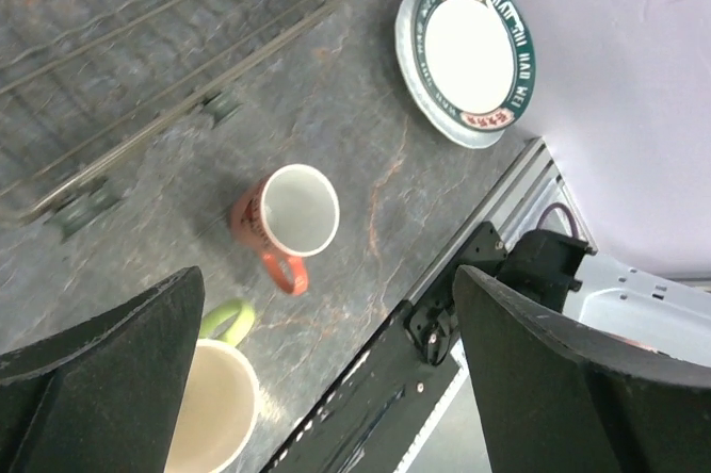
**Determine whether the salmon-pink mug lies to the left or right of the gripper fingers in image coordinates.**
Left.

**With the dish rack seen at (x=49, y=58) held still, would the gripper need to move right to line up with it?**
No.

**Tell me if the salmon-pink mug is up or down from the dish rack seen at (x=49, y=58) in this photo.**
Down.

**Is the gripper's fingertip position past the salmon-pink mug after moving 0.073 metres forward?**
No.

